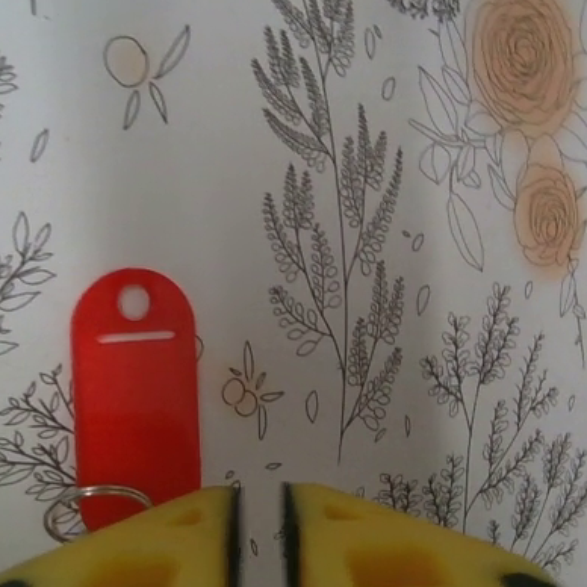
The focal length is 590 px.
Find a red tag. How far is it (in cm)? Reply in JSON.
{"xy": [132, 329], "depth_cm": 10.4}
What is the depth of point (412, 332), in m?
0.136
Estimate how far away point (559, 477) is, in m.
0.164
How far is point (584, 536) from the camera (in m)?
0.171
